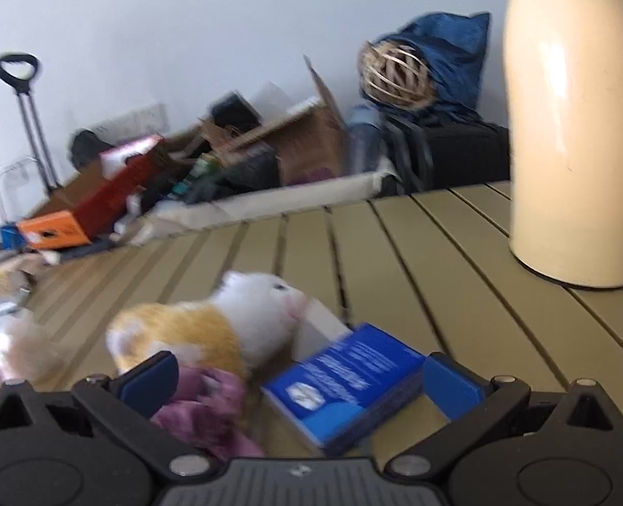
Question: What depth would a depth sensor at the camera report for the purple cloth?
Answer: 15.8cm

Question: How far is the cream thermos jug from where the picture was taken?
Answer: 19.5cm

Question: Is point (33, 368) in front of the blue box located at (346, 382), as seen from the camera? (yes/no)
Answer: no

